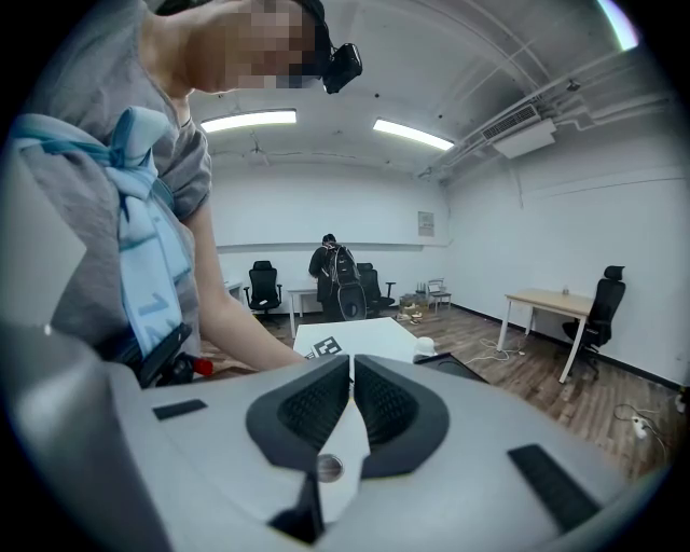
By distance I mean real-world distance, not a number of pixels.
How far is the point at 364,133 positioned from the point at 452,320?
3.795 meters

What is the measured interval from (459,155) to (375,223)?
7.134 feet

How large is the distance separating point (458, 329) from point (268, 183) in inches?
179.66

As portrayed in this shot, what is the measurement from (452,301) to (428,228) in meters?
1.885

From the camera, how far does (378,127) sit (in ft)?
6.433

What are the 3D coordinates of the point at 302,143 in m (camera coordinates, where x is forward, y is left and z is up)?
(2.372, 0.802, 2.318)

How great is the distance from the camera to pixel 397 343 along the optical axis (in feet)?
2.647

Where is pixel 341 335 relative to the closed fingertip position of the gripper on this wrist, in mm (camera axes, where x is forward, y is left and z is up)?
(805, 30, -306)

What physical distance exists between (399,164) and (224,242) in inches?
153.37

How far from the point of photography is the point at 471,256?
9.961ft

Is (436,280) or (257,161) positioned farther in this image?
(436,280)

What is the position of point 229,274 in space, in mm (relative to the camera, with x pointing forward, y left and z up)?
(2806, 2351, 1)

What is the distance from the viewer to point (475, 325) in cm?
258.9

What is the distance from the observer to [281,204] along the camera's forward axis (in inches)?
113.75

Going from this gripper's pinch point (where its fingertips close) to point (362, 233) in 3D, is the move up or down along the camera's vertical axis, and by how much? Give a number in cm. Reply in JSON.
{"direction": "up", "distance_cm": 87.6}

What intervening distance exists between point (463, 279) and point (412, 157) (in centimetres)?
285.1

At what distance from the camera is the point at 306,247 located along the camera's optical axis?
3036mm

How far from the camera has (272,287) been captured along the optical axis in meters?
2.821

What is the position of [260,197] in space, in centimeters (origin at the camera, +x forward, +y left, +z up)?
(280.6, 172.1, 151.3)

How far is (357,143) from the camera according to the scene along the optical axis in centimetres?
241.7

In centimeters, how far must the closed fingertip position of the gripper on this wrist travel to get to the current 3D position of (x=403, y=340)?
86.5

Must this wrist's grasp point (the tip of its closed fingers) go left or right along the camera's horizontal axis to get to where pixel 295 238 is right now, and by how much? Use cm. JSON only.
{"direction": "left", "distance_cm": 98.1}

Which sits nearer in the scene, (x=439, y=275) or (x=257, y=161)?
(x=257, y=161)

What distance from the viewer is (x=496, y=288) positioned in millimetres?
2491
